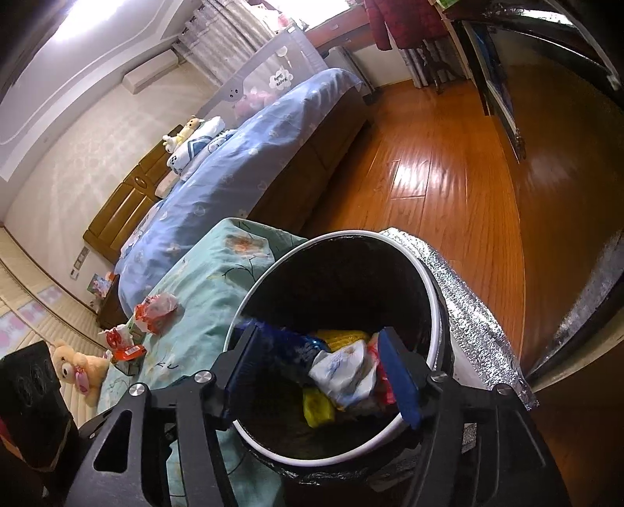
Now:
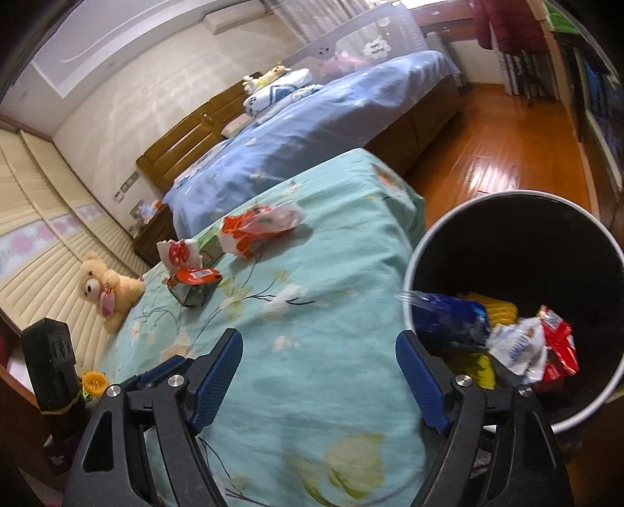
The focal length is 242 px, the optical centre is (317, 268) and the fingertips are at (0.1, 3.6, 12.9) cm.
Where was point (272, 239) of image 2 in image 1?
[166, 318]
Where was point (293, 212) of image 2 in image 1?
[168, 299]
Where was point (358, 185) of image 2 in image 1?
[208, 265]
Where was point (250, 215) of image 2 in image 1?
[146, 305]
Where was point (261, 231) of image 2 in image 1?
[154, 315]
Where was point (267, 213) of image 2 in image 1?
[154, 302]
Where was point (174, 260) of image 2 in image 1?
[112, 344]
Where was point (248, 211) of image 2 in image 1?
[145, 301]
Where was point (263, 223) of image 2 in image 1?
[153, 310]
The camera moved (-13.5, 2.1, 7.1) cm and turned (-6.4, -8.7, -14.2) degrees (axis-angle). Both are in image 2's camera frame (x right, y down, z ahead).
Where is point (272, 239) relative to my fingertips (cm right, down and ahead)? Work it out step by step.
In image 1: (166, 318)
Lens distortion: too large to triangulate
Depth ≈ 28.2 cm
Right of the camera = (x - centre x) * depth / focal length = (272 - 317) * 28.2 / 242 = -5.2 cm
Down from the camera = (y - centre y) * depth / focal length = (239 - 268) * 28.2 / 242 = -3.4 cm
From the fingertips = (right, down, depth) - fingertips = (-5.2, -3.4, 28.2) - (0.1, 3.6, 12.9) = (-5.3, -7.0, 15.3) cm
Would closing now pinch that exact spot? no
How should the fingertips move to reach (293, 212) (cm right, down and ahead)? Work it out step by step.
In image 1: (168, 299)
Lens distortion: too large to triangulate
Depth ≈ 24.3 cm
Right of the camera = (x - centre x) * depth / focal length = (293 - 317) * 24.3 / 242 = -2.4 cm
Down from the camera = (y - centre y) * depth / focal length = (212 - 268) * 24.3 / 242 = -5.6 cm
From the fingertips = (right, down, depth) - fingertips = (-2.4, -5.6, 24.3) - (0.1, 3.6, 12.9) = (-2.5, -9.2, 11.4) cm
Would closing now pinch that exact spot? no
